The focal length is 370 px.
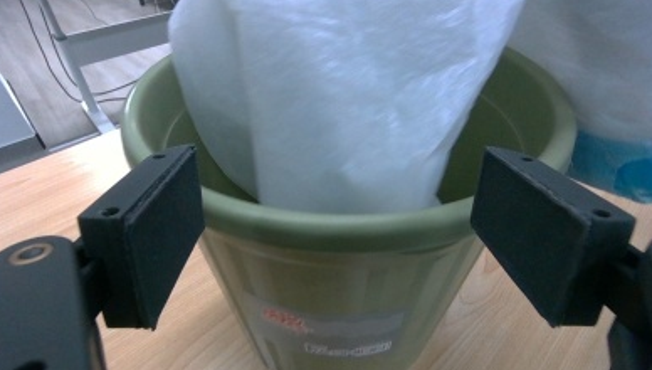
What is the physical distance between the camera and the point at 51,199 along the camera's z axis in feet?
1.356

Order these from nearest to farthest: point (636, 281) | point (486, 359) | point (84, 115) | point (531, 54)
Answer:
1. point (636, 281)
2. point (531, 54)
3. point (486, 359)
4. point (84, 115)

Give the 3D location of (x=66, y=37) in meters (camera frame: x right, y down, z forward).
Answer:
(-1.119, -0.634, 1.521)

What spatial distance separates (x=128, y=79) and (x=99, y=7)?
69.12 inches

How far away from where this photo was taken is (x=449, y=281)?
17.2 cm

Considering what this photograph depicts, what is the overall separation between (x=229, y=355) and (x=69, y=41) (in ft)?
5.900

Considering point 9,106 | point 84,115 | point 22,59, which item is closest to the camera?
point 9,106

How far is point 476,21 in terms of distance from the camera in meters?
0.155

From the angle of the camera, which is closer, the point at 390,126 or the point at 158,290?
the point at 158,290

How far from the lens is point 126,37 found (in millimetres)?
1695

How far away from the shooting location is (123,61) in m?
2.299

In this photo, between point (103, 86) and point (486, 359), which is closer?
point (486, 359)

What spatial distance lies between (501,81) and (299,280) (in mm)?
161

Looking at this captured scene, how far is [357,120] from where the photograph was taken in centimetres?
15.1

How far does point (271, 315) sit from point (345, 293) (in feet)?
0.163

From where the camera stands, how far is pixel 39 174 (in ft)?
1.475

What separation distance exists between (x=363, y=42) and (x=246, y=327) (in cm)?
17.8

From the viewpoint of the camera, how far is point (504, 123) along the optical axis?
20.9 centimetres

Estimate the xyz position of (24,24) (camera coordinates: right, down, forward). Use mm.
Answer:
(-2460, -1309, 2870)

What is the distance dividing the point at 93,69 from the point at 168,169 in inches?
103.75

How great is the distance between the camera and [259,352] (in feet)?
0.827

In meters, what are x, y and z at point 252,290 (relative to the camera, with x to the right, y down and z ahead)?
(-0.034, 0.049, 0.169)

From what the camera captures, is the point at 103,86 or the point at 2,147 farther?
the point at 103,86
